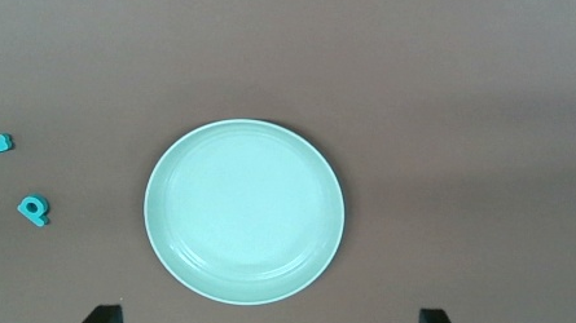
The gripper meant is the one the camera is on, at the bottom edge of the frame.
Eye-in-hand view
The blue plate at 243,199, left or right of the fingertips, and how much? Answer in millimeters.
Answer:
Left: 52 mm
How far forward along the approach axis does the blue plate at 243,199 sit relative to the gripper's fingertips? Answer in millimeters.
Answer:
349 mm
